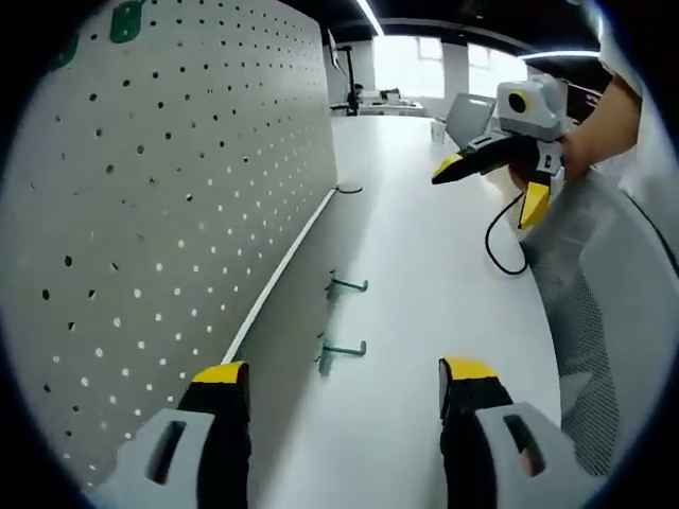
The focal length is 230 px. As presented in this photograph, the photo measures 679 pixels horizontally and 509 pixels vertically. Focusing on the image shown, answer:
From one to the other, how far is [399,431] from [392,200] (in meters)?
0.370

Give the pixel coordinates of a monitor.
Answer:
(334, 51)

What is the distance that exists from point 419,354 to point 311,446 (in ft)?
0.423

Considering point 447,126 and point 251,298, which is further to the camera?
point 447,126

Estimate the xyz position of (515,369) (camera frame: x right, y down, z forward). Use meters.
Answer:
(0.172, 0.110, 0.153)

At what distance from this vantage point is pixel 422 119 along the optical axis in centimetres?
139.0

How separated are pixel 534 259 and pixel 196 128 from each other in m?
0.429

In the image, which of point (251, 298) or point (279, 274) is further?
point (279, 274)

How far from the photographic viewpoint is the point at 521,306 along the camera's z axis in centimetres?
20.3

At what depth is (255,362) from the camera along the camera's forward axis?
196 mm

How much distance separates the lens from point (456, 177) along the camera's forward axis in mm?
221

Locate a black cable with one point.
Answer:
[487, 233]

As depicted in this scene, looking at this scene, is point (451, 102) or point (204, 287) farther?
point (451, 102)

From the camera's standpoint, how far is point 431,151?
0.667 metres

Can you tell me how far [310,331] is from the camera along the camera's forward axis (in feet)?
0.727

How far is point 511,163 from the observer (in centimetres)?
20.4

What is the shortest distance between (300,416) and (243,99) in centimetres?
29.7

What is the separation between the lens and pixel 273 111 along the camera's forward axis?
0.213 m

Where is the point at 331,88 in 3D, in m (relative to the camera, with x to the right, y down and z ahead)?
(-0.224, -3.674, 3.803)
